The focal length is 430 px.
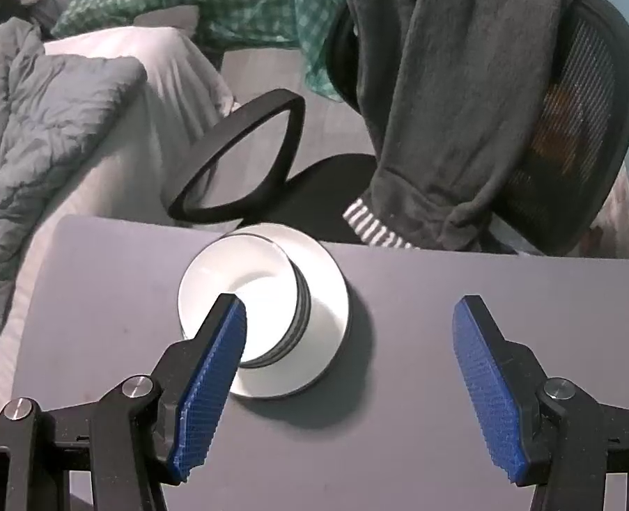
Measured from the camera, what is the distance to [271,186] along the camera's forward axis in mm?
747

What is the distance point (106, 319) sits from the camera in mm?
487

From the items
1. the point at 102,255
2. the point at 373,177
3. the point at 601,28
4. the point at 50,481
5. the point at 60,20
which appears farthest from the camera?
the point at 60,20

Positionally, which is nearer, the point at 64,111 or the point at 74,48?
the point at 64,111

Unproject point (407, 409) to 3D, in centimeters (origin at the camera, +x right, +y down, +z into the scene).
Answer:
(8.6, 14.9, 38.8)

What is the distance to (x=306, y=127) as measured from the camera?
4.358 feet

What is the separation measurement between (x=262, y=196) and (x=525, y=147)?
17.71 inches

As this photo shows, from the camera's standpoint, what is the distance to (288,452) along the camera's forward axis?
39.6 centimetres

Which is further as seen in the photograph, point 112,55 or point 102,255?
point 112,55

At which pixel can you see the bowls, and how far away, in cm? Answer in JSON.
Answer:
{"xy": [271, 298], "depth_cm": 33.6}

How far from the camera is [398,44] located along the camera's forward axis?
1.589 ft

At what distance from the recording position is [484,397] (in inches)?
3.64

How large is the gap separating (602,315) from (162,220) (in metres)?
1.04

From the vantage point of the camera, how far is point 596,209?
370 millimetres

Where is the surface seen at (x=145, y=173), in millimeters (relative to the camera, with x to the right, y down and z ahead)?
(-437, -198, 1029)

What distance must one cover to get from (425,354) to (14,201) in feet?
2.91

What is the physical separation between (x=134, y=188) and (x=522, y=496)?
1010mm

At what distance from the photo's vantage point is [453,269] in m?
0.42
